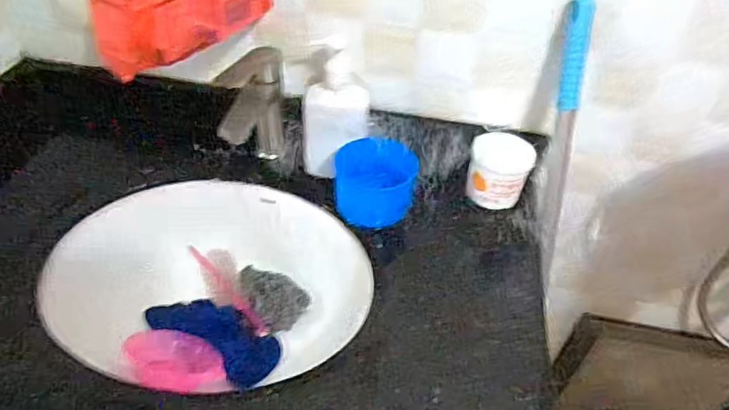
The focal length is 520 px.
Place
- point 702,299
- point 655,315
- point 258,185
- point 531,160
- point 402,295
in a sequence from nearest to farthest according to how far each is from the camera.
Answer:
point 402,295 < point 531,160 < point 258,185 < point 702,299 < point 655,315

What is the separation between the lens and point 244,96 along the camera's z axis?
0.672 metres

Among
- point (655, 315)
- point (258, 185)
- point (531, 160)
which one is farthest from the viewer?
point (655, 315)

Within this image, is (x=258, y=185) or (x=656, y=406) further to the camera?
(x=656, y=406)

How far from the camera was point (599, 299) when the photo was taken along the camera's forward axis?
101.6 centimetres

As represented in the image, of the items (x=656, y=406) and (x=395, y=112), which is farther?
(x=656, y=406)

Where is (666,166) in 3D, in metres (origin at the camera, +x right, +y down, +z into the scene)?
(0.431, -0.055, 0.741)

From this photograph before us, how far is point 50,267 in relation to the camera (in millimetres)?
627

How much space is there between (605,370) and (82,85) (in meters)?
1.068

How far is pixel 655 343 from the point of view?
1.026 m

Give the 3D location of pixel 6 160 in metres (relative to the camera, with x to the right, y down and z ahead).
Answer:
(-0.478, -0.060, 0.686)

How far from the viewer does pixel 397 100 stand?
2.363 feet

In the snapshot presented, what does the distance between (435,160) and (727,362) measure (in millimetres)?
750

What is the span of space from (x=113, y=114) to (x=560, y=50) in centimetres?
60.9

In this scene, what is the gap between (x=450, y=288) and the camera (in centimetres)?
62.0

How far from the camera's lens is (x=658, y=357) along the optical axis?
1028 millimetres

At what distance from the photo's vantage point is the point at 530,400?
516mm

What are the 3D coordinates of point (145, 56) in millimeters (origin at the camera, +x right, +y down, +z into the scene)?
(-230, -156, 541)

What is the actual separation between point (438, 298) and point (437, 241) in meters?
0.091

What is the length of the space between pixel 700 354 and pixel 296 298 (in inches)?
32.09

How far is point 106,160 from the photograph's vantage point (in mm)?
717

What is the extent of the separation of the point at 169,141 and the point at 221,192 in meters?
0.104

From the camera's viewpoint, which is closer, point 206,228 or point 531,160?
point 531,160
